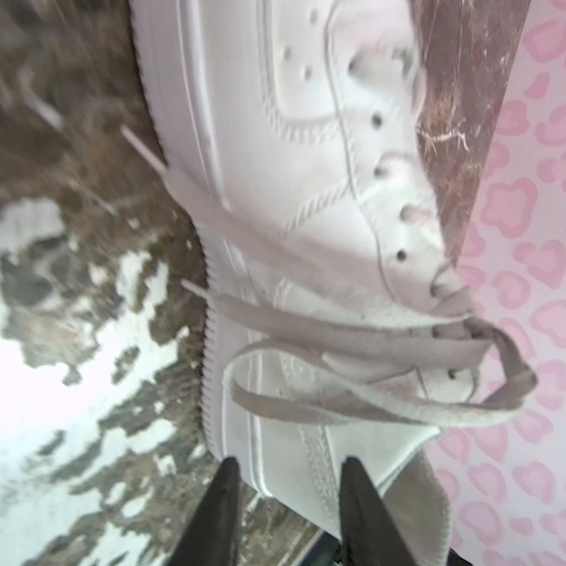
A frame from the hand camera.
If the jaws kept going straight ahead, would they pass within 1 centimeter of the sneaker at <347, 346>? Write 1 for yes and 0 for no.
0
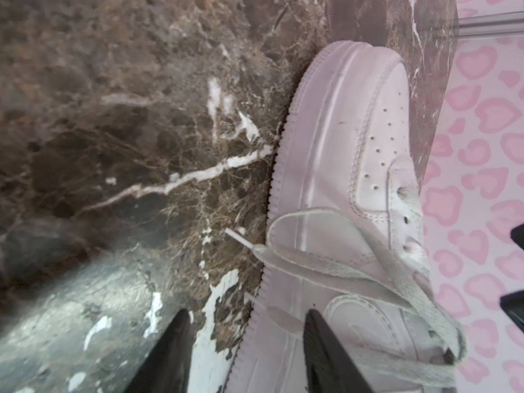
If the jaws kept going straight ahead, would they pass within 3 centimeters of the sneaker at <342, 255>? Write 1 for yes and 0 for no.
0
